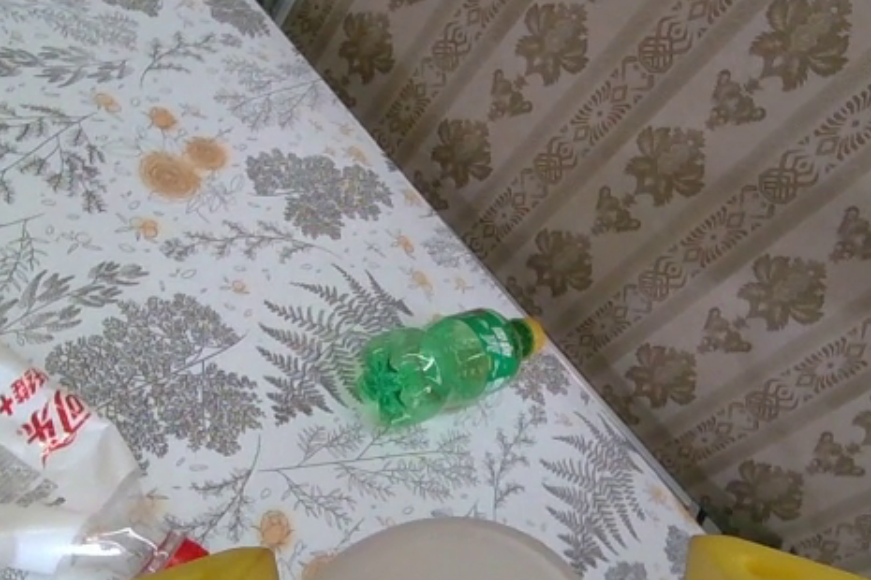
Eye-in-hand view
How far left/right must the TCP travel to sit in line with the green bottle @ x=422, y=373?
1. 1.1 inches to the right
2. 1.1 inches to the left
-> 2
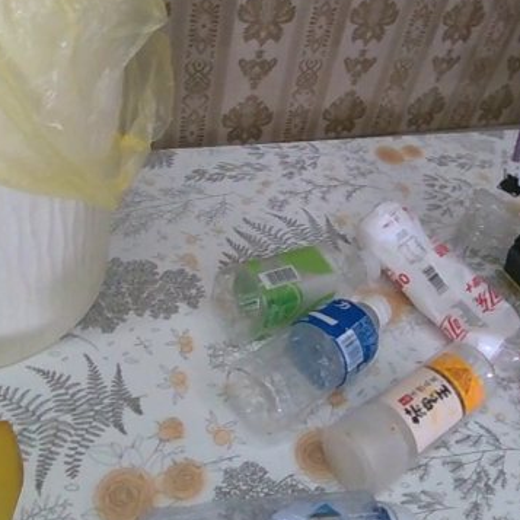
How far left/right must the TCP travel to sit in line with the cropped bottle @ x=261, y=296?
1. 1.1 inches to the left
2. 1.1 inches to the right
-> 1
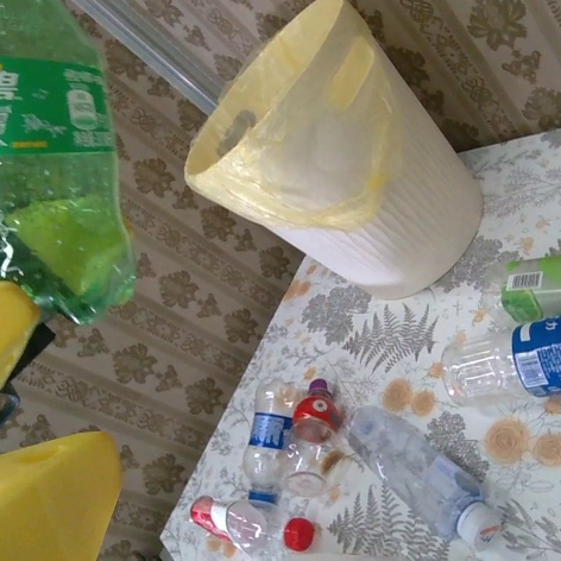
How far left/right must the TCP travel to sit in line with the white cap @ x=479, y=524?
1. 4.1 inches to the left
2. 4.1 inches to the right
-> 2
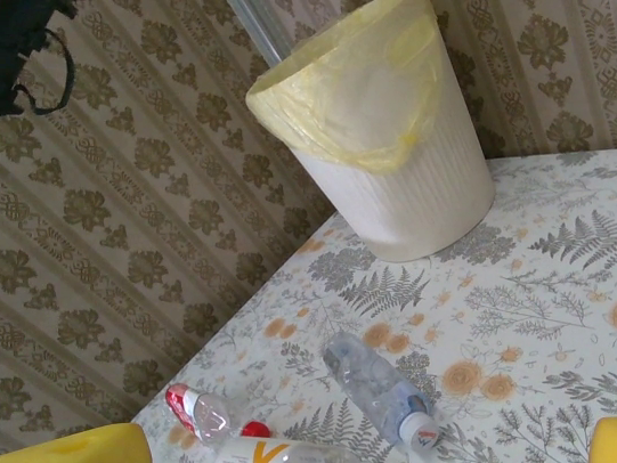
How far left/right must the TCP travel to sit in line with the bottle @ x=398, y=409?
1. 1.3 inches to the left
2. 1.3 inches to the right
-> 2
